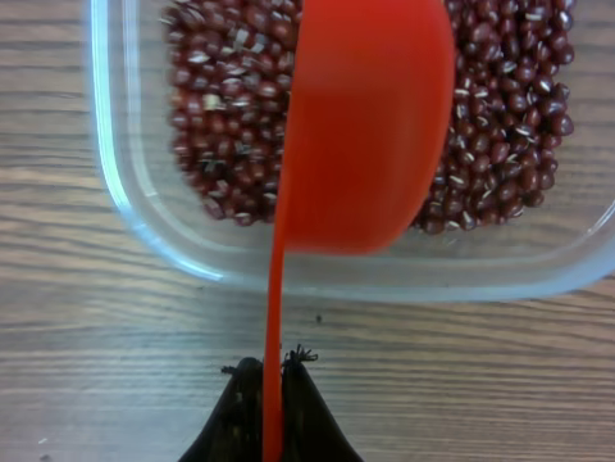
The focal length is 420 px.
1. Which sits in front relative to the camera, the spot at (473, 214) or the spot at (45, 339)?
The spot at (473, 214) is nearer the lens.
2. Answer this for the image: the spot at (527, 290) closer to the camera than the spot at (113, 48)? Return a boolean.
false
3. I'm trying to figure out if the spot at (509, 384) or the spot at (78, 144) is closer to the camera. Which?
The spot at (78, 144) sits closer.
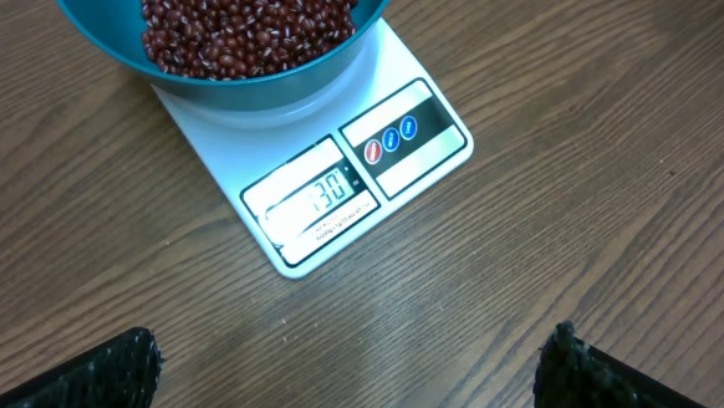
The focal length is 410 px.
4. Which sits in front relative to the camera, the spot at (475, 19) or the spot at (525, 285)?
The spot at (525, 285) is nearer the lens.
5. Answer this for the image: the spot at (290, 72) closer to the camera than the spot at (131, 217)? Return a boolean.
true
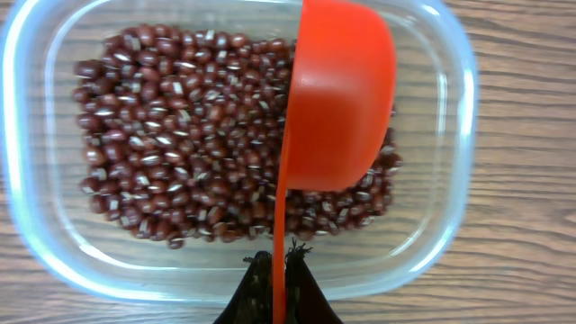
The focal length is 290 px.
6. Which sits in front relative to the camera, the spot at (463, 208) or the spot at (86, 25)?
The spot at (86, 25) is nearer the lens.
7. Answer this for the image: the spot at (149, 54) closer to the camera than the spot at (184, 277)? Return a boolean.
true
